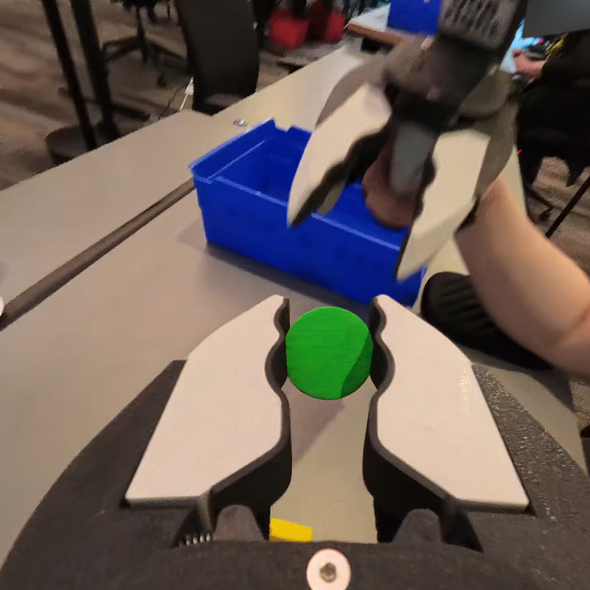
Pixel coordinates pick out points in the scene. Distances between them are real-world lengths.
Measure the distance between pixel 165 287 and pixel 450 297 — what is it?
356 mm

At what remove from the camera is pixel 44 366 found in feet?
1.118

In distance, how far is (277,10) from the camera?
4.245 meters

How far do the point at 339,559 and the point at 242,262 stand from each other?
44.7cm

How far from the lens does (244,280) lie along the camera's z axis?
45.6 centimetres

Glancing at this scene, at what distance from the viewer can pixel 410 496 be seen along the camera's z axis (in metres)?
0.063

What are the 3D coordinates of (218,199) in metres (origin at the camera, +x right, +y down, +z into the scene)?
(-0.085, -0.106, 0.438)

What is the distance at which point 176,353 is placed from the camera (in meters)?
0.368

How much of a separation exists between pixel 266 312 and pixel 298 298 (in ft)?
1.085

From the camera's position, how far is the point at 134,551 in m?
0.055

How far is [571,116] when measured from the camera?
1.691 meters

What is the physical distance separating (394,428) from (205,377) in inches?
1.84

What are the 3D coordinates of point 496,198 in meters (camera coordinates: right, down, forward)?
(0.196, -0.091, 0.335)

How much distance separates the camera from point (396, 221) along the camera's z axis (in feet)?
0.869

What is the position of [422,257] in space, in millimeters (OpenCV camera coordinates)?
(63, -17, 171)

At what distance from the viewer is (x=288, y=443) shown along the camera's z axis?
0.073 m

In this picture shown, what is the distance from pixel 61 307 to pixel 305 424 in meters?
0.274
